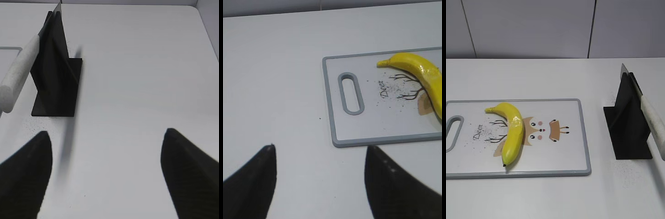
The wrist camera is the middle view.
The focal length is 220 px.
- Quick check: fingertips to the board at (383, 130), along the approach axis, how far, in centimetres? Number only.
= 24.4
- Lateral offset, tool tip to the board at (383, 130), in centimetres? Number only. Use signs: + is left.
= -11.2
